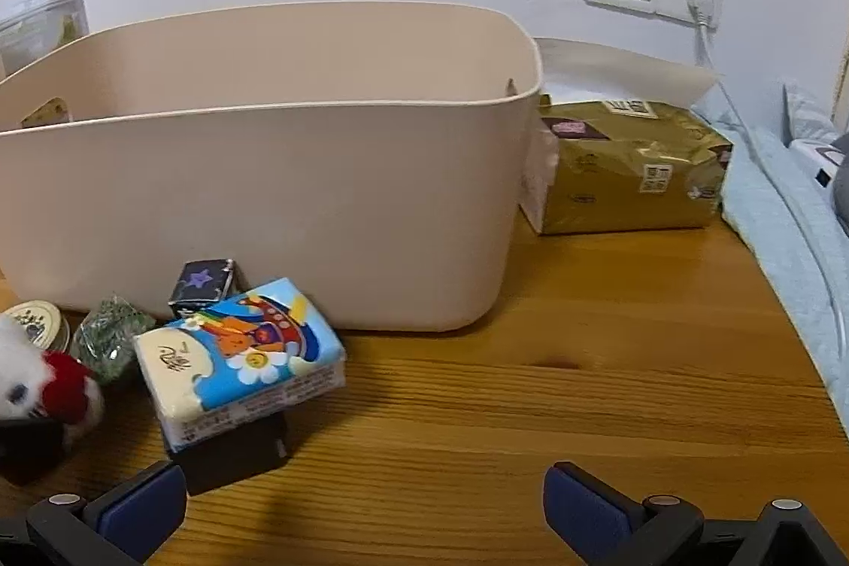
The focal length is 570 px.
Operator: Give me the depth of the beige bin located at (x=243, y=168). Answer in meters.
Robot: ~0.19 meters.
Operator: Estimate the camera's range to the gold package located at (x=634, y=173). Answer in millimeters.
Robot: ~288 millimeters.
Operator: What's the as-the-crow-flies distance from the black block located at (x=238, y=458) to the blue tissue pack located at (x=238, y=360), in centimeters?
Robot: ~4 centimeters.
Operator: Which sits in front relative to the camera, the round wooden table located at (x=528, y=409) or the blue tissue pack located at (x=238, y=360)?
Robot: The blue tissue pack.
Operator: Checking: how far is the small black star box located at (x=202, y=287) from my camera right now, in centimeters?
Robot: ~22 centimeters.
